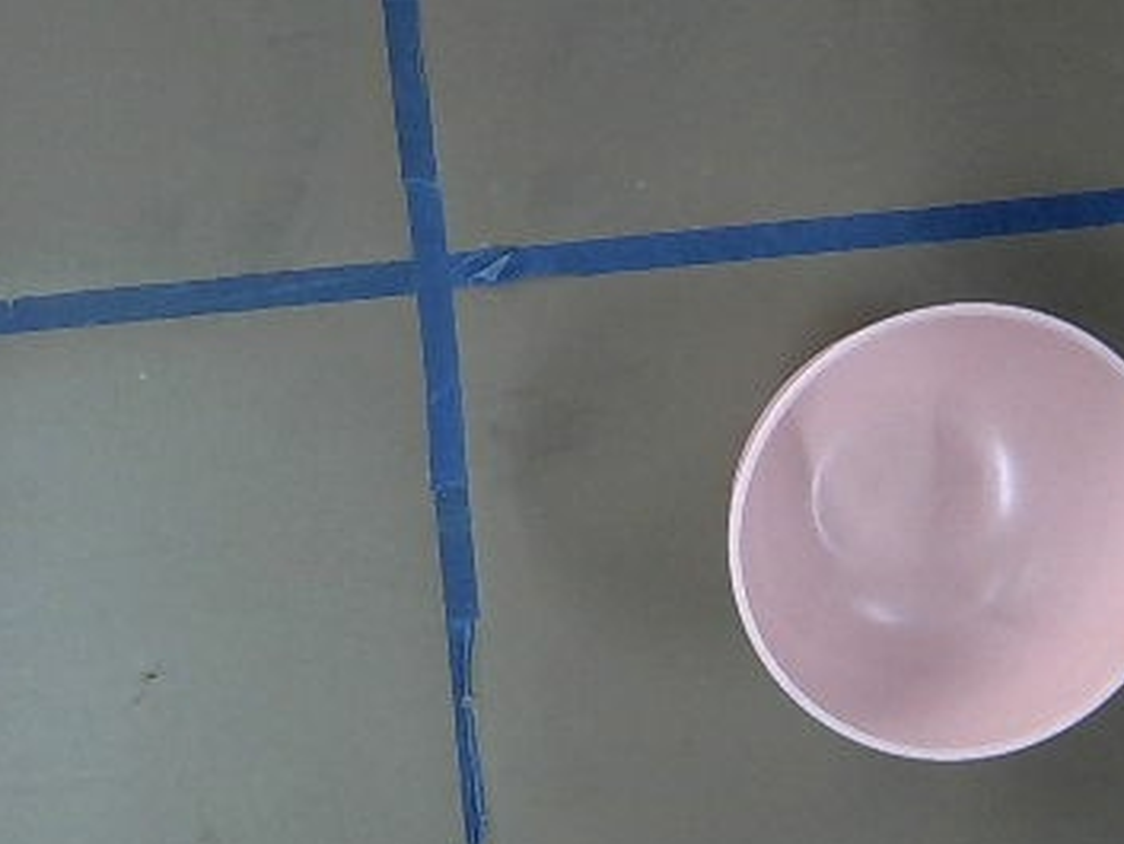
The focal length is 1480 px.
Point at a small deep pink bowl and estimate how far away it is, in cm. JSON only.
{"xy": [960, 501], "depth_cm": 43.1}
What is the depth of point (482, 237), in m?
0.413
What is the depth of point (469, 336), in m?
0.417
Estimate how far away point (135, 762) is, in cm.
43.2
